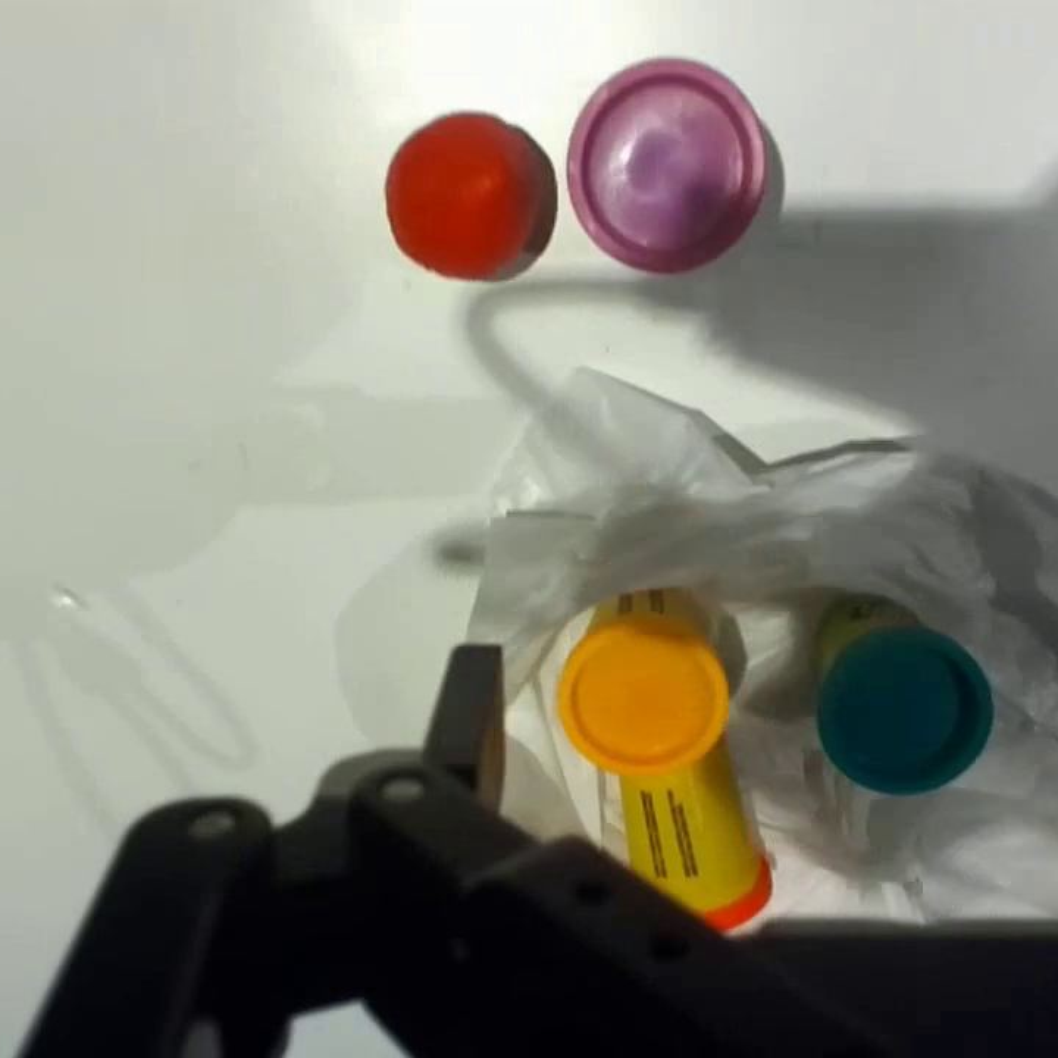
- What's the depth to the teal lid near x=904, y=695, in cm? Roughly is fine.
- 32 centimeters
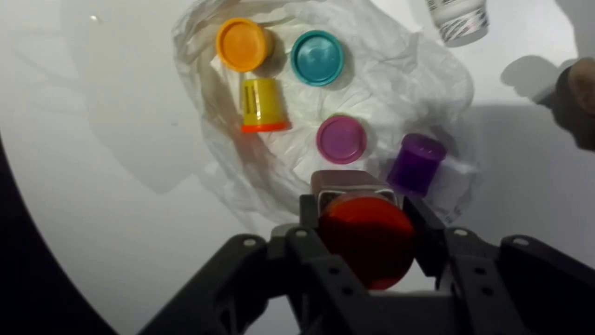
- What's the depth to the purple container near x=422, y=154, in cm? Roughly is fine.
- 34 centimeters
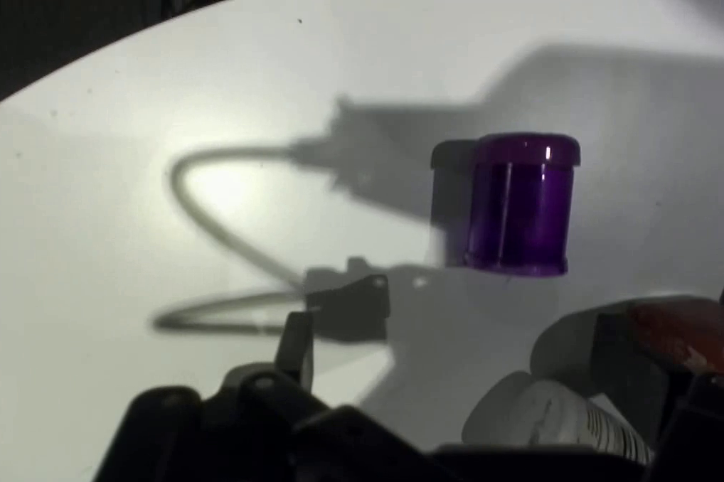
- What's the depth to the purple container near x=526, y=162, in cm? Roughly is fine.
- 22 centimeters
